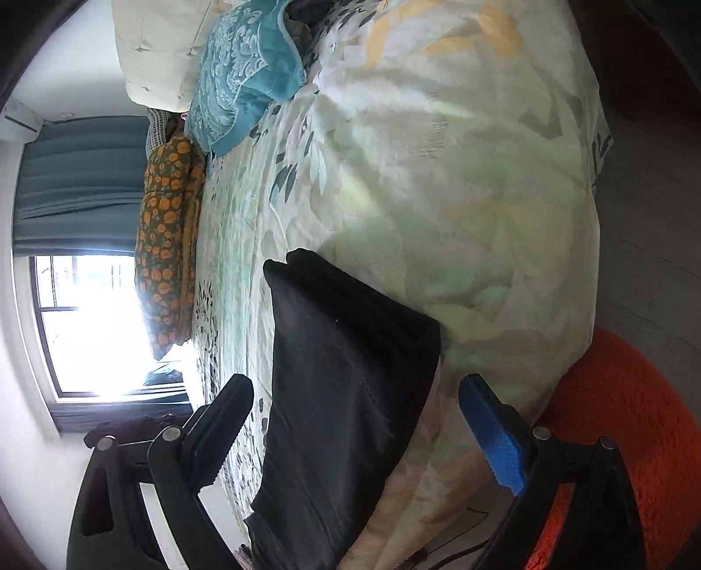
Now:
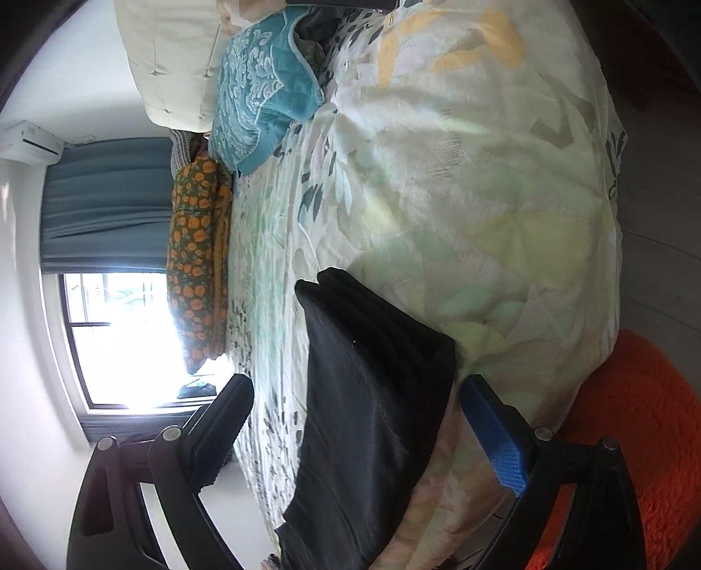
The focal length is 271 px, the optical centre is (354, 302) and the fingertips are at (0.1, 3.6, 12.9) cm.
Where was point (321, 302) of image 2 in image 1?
[293, 282]
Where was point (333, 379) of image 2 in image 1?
[301, 363]
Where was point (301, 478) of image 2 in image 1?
[267, 466]
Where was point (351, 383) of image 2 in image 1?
[325, 366]
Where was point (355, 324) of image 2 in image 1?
[335, 303]
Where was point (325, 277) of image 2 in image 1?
[295, 257]
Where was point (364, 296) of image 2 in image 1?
[338, 277]
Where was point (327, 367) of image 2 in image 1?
[294, 350]
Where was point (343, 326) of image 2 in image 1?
[322, 305]
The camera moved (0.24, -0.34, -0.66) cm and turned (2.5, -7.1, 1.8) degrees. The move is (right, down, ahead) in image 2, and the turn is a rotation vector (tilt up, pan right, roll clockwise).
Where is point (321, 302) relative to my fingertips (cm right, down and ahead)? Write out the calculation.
In image 1: (293, 282)
Lens distortion: small
Corrected for the turn = (293, 282) rotated by (-2.5, 7.1, -1.8) degrees = (327, 296)
Shift in x = 327 - 321 = 6 px, too small to triangulate
Depth: about 17.0 cm
Right of the camera = (x - centre x) * depth / focal length = (321 - 354) * 17.0 / 271 = -2.1 cm
Down from the camera = (y - centre y) * depth / focal length = (302 - 302) * 17.0 / 271 = 0.0 cm
From the fingertips = (right, down, depth) - fingertips = (-2.1, 0.0, 17.0) - (0.1, 3.6, 12.9) = (-2.2, -3.6, 4.1) cm
Between the fingers? no
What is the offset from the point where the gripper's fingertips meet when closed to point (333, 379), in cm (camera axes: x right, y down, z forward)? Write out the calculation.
In image 1: (301, 363)
Lens distortion: small
Corrected for the turn = (301, 363) rotated by (-2.5, 7.1, -1.8) degrees = (337, 376)
Shift in x = 337 - 333 = 4 px, too small to triangulate
Depth: about 19.7 cm
Right of the camera: about -1.6 cm
Down from the camera: about 5.8 cm
From the fingertips = (right, down, depth) - fingertips = (-1.6, 5.8, 19.7) - (0.1, 3.6, 12.9) = (-1.7, 2.2, 6.8) cm
Between the fingers? no
